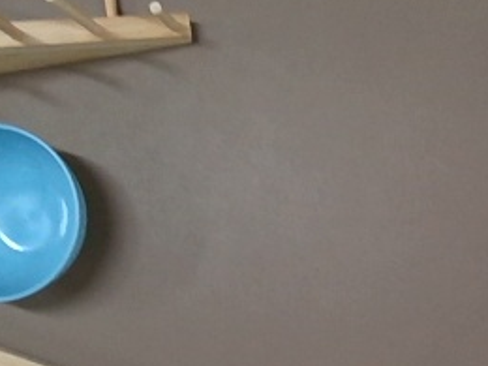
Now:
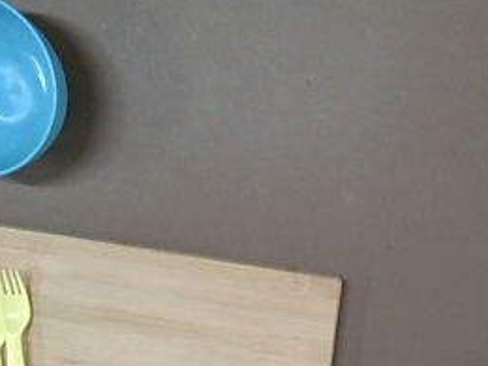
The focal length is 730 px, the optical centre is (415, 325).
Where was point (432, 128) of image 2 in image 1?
[425, 334]
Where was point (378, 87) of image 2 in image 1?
[382, 287]
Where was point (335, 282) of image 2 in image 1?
out of view
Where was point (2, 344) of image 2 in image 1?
out of view
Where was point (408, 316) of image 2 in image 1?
out of view
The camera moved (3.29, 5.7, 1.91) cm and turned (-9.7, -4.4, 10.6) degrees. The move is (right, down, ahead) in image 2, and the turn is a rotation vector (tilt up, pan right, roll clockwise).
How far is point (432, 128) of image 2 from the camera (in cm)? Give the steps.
Same point in image 1: (425, 334)
Lens distortion: small
Without the rotation = (425, 334) rotated by (9.7, 4.4, -10.6) degrees = (471, 203)
Shift in y = 203 - 128 = 75 px
Pixels from centre = 203 - 325 = -122 px
Depth = (focal length · move down - pixels from centre · move ahead) / shift = (730 · 5.7 - (-122) · 1.91) / 75 = (4161 - (-233.02)) / 75 = 4394.02 / 75 = 58.6 cm
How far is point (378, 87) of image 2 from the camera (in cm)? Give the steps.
Same point in image 1: (382, 287)
Lens distortion: small
Without the rotation = (382, 287) rotated by (9.7, 4.4, -10.6) degrees = (420, 163)
Shift in y = 163 - 87 = 76 px
Pixels from centre = 163 - 325 = -162 px
Depth = (focal length · move down - pixels from centre · move ahead) / shift = (730 · 5.7 - (-162) · 1.91) / 76 = (4161 - (-309.42)) / 76 = 4470.42 / 76 = 58.8 cm
